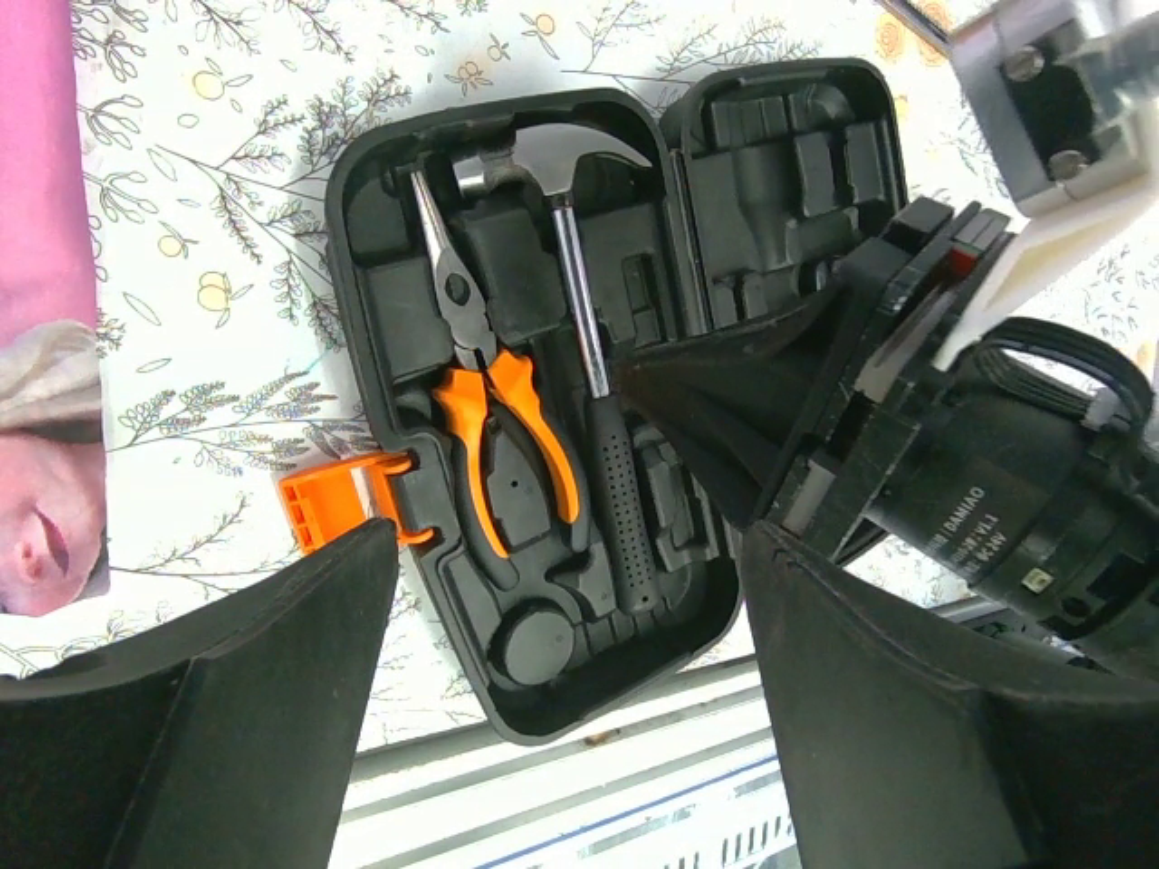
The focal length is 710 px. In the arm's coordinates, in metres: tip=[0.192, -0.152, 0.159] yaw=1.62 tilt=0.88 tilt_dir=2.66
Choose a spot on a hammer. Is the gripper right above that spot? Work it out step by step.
Hammer: pixel (545, 152)
Where the gripper would land: (393, 452)
Offset right in the picture ≈ 0.059 m
Offset up in the picture ≈ 0.110 m
Picture right, in the arm's axes = (cos(yaw), sin(yaw)) = (cos(1.62), sin(1.62)) = (-0.049, 0.999)
Picture up, in the arm's axes = (-sin(yaw), cos(yaw)) = (-0.999, -0.049)
Move = offset right × picture right + offset up × picture up = 0.059 × (-0.049, 0.999) + 0.110 × (-0.999, -0.049) = (-0.113, 0.054) m
Goal = tip + move = (0.192, -0.152) + (-0.113, 0.054) = (0.079, -0.098) m
Distance to move = √((-0.113)² + 0.054²) = 0.125 m
Lined up (within 0.02 m)? 0.125 ≥ 0.02, so no
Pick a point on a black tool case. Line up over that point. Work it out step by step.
Black tool case: pixel (774, 172)
Where the gripper would land: (393, 452)
Offset right in the picture ≈ 0.193 m
Offset up in the picture ≈ 0.122 m
Picture right, in the arm's axes = (cos(yaw), sin(yaw)) = (cos(1.62), sin(1.62)) = (-0.049, 0.999)
Picture up, in the arm's axes = (-sin(yaw), cos(yaw)) = (-0.999, -0.049)
Move = offset right × picture right + offset up × picture up = 0.193 × (-0.049, 0.999) + 0.122 × (-0.999, -0.049) = (-0.131, 0.187) m
Goal = tip + move = (0.192, -0.152) + (-0.131, 0.187) = (0.061, 0.035) m
Distance to move = √((-0.131)² + 0.187²) = 0.228 m
Lined up before the move (within 0.02 m)? 0.228 ≥ 0.02, so no
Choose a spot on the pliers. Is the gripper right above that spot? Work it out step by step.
Pliers: pixel (489, 362)
Where the gripper would land: (393, 452)
Offset right in the picture ≈ 0.039 m
Offset up in the picture ≈ 0.032 m
Picture right, in the arm's axes = (cos(yaw), sin(yaw)) = (cos(1.62), sin(1.62)) = (-0.049, 0.999)
Picture up, in the arm's axes = (-sin(yaw), cos(yaw)) = (-0.999, -0.049)
Move = offset right × picture right + offset up × picture up = 0.039 × (-0.049, 0.999) + 0.032 × (-0.999, -0.049) = (-0.034, 0.037) m
Goal = tip + move = (0.192, -0.152) + (-0.034, 0.037) = (0.158, -0.115) m
Distance to move = √((-0.034)² + 0.037²) = 0.050 m
Lined up (within 0.02 m)? 0.050 ≥ 0.02, so no
